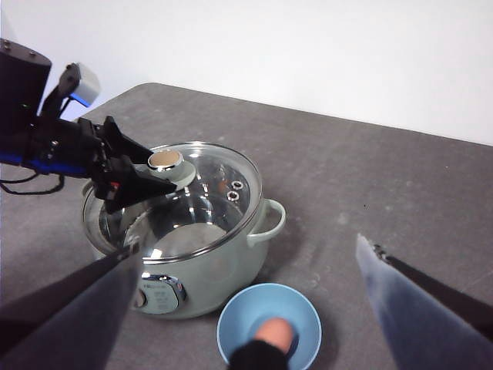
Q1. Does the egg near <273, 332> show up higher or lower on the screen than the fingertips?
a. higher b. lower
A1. b. lower

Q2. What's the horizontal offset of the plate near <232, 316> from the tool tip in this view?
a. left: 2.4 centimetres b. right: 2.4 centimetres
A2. a. left: 2.4 centimetres

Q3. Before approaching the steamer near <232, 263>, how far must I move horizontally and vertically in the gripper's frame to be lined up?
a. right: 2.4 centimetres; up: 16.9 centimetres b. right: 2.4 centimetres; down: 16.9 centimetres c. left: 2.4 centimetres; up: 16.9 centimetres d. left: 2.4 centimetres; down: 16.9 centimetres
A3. d. left: 2.4 centimetres; down: 16.9 centimetres

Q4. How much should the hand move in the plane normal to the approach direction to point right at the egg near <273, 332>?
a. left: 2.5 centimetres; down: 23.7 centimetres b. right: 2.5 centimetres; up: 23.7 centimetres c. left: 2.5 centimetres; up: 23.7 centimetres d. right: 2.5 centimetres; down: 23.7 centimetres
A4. d. right: 2.5 centimetres; down: 23.7 centimetres

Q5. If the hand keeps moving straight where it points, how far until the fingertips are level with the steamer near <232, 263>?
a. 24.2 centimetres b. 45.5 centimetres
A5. a. 24.2 centimetres

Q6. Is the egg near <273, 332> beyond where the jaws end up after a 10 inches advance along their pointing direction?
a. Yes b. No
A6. b. No

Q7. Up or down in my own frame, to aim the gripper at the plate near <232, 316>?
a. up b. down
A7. b. down

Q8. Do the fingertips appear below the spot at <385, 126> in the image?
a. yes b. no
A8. a. yes

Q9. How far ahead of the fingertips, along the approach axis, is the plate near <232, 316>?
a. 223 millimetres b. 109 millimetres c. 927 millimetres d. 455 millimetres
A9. a. 223 millimetres

